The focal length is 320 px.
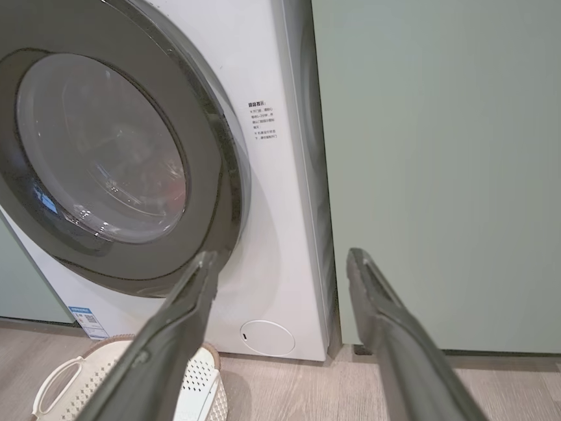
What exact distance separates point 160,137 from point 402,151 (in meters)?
0.33

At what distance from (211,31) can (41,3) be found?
21.7 cm

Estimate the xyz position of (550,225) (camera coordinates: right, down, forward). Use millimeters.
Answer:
(346, 19, 397)

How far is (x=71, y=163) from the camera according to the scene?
1.723 feet

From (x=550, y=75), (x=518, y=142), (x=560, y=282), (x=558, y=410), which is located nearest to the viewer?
(x=550, y=75)

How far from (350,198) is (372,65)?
0.17 m

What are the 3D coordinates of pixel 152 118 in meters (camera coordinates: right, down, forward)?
(-0.179, -0.128, 0.440)

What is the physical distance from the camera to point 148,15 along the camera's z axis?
34.5 cm

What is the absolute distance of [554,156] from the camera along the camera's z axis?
354 millimetres

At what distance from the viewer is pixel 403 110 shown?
35.9cm

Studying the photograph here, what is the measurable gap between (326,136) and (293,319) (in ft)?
1.13

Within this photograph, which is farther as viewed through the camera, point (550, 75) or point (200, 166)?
point (200, 166)

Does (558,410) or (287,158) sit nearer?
(287,158)

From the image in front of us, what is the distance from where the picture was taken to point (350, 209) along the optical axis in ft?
1.43

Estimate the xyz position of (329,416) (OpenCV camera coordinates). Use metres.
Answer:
(0.087, 0.364, 0.558)

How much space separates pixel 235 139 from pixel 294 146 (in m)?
0.08

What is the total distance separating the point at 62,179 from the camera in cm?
54.2

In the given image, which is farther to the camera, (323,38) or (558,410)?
(558,410)

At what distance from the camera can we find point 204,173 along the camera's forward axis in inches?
16.79

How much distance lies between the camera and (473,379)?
1.902 ft

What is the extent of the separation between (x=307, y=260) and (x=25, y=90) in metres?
0.49

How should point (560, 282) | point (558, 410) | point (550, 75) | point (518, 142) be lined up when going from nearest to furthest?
point (550, 75) → point (518, 142) → point (560, 282) → point (558, 410)

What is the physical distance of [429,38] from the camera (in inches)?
12.52
